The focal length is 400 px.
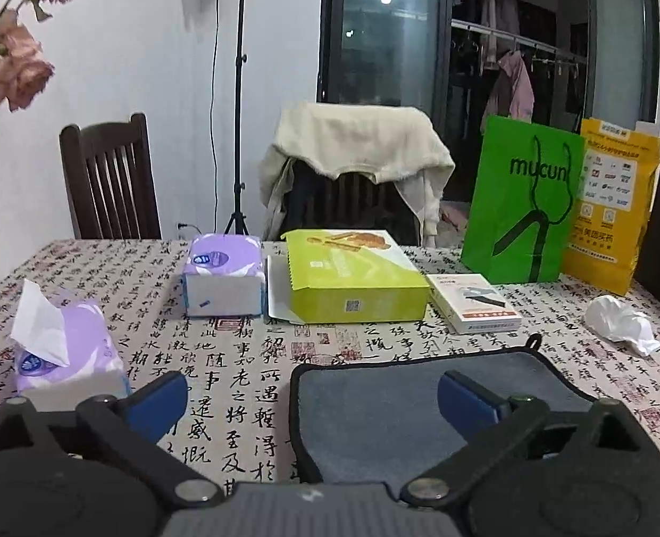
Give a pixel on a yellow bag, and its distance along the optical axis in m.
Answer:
(611, 208), 0.569 m

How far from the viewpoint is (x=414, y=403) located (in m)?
0.339

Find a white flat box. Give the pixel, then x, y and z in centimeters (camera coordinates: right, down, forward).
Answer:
(473, 302), at (19.0, 4.4, 50.3)

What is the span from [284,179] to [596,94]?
2038mm

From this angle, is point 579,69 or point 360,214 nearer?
point 360,214

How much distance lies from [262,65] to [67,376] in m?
1.746

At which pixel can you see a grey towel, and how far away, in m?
[390, 416], 0.320 m

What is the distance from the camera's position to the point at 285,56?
1.667 m

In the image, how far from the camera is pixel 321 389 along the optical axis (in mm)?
345

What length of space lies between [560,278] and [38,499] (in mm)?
775

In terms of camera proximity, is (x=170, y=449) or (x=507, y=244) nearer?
(x=170, y=449)

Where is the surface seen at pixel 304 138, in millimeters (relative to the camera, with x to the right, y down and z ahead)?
(-82, -433, 1272)

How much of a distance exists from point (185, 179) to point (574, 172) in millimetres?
1419

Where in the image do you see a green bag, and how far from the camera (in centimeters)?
(523, 208), 57.2 centimeters

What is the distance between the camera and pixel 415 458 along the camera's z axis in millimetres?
272

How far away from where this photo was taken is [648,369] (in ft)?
1.298

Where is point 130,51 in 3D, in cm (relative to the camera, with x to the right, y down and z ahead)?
(-57.8, -64.2, 93.6)

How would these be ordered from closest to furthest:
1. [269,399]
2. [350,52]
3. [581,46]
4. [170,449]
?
[170,449] → [269,399] → [350,52] → [581,46]

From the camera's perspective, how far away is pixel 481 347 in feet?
1.460

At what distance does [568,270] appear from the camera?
2.195 feet

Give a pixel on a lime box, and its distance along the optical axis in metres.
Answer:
(352, 278), 0.477 metres

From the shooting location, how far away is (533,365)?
0.386 meters
